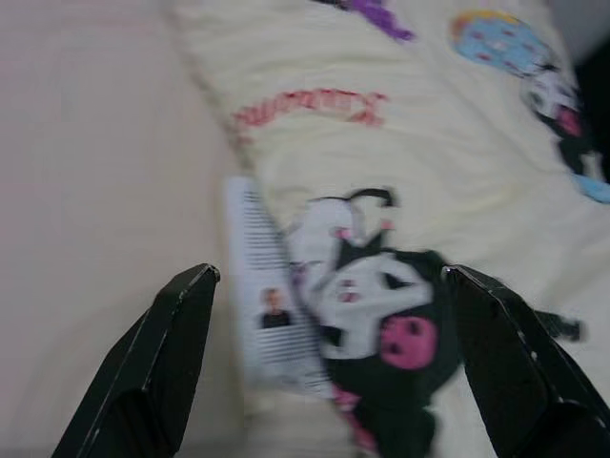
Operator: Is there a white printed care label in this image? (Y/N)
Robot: Y
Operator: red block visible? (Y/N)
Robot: N
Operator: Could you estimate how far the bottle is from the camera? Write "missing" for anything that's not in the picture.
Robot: missing
